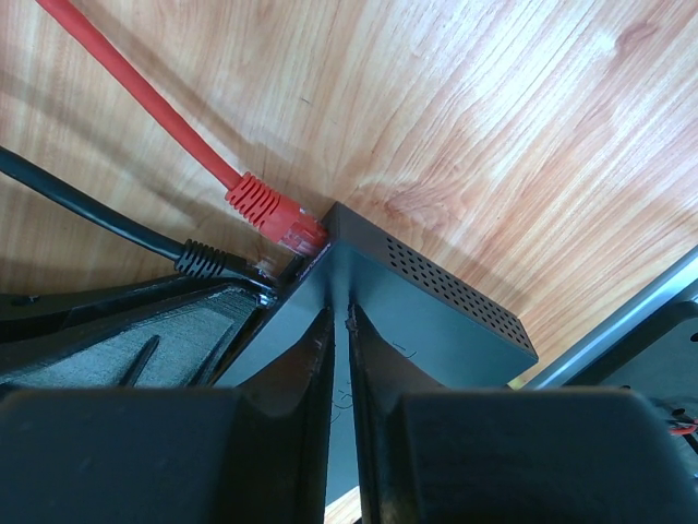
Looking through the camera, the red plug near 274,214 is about 14 centimetres away.
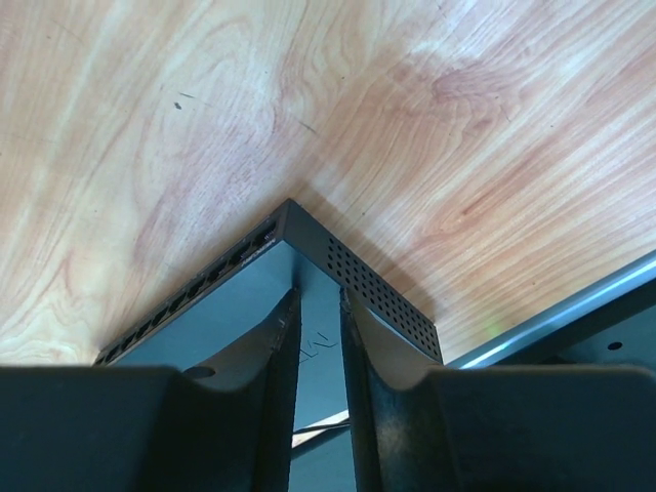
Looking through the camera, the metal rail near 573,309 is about 18 centimetres away.
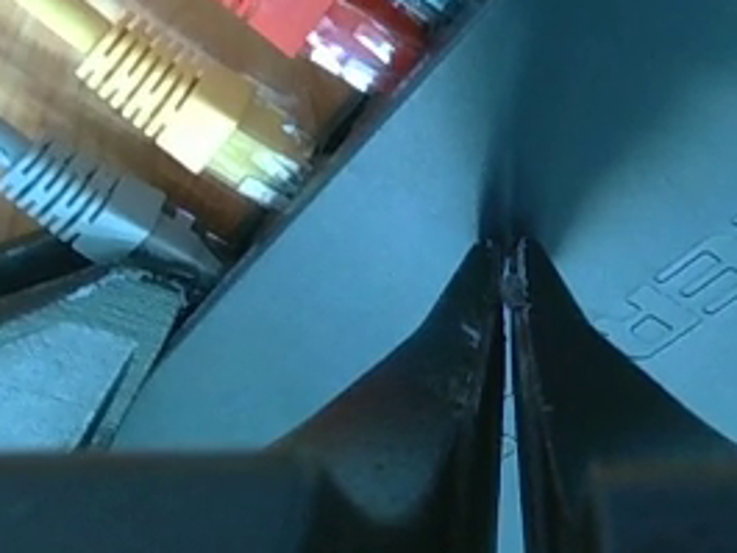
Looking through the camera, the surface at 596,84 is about 12 centimetres away.
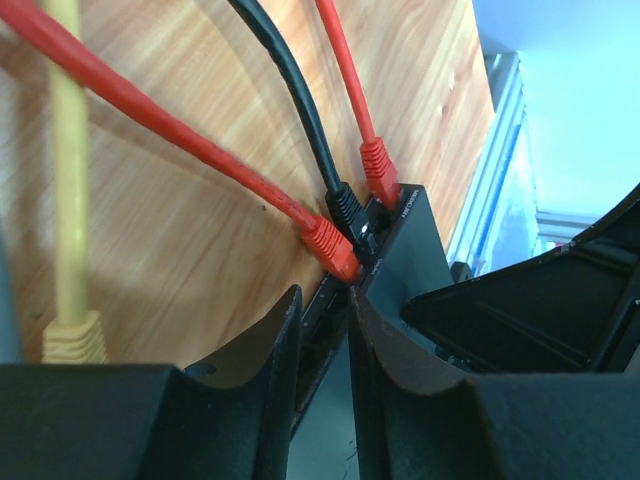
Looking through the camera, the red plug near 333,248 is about 15 centimetres away.
